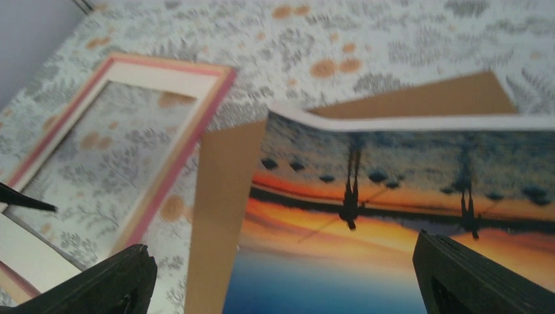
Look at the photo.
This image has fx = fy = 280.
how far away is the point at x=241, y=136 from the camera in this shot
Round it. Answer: Around 0.42 m.
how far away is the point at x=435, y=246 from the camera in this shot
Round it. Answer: Around 0.08 m.
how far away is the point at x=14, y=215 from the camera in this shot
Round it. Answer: Around 0.48 m.
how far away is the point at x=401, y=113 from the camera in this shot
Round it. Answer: Around 0.36 m.
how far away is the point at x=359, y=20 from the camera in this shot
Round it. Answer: Around 0.46 m.
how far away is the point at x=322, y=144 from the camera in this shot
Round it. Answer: Around 0.37 m.
